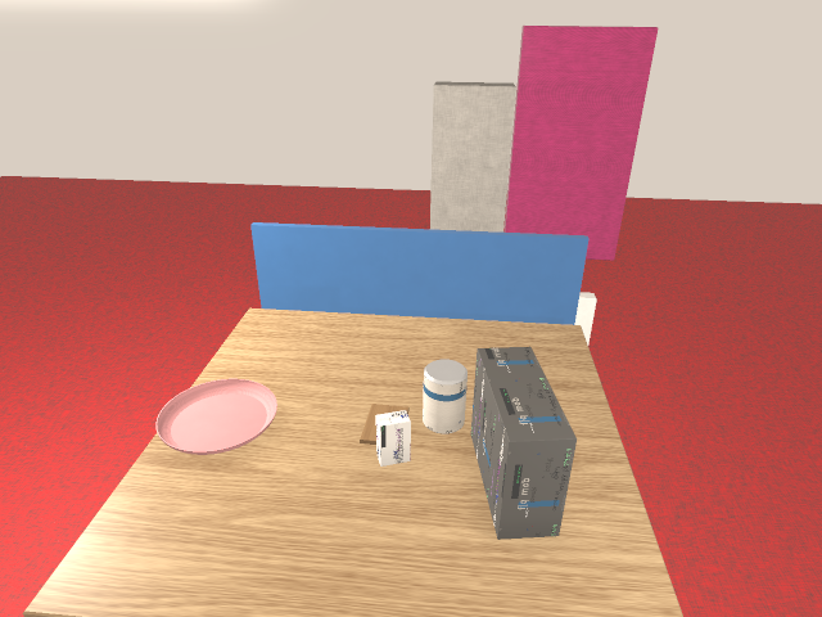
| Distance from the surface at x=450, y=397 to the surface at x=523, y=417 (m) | 0.21 metres |
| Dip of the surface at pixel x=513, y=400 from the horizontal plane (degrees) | 0° |
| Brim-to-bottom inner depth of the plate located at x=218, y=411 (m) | 0.02 metres |
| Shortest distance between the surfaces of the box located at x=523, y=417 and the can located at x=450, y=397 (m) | 0.02 metres |
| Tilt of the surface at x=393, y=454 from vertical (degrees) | 0° |
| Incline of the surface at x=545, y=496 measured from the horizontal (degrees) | 90° |
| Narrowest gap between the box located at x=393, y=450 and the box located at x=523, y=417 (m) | 0.11 metres |
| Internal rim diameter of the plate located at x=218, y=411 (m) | 0.20 metres |
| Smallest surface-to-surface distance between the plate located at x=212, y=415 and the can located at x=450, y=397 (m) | 0.26 metres |
